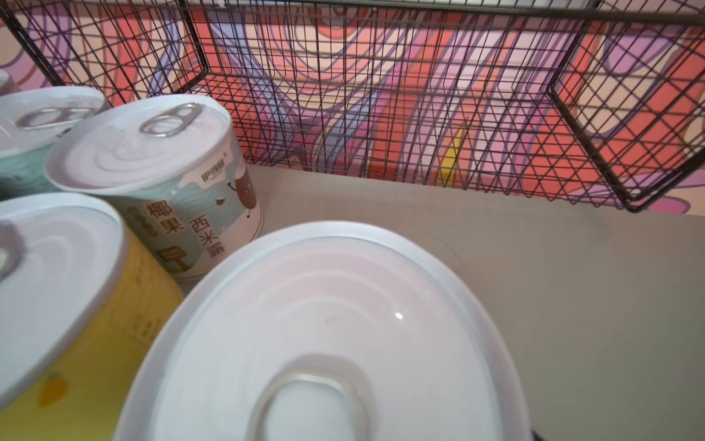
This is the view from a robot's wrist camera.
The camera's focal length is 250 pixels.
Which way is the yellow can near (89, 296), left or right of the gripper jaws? Should be left.
